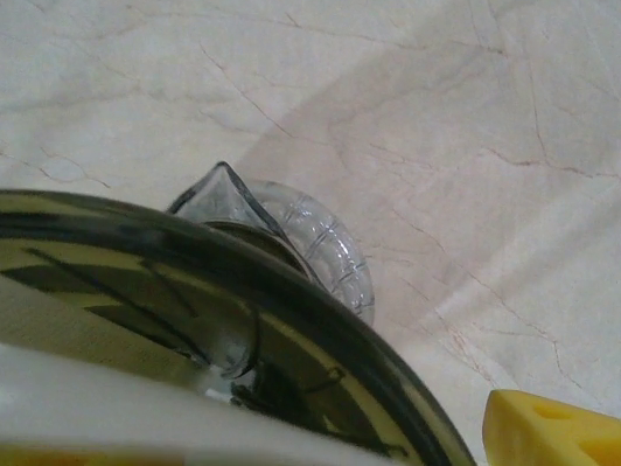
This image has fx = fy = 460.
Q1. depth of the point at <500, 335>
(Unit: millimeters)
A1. 221 mm.

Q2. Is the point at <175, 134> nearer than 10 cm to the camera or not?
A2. No.

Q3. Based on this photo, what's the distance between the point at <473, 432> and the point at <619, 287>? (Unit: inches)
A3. 4 in.

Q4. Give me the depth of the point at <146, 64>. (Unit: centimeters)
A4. 21 cm.

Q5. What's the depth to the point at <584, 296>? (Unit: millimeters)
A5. 220 mm.

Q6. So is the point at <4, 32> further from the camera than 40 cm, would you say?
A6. No.

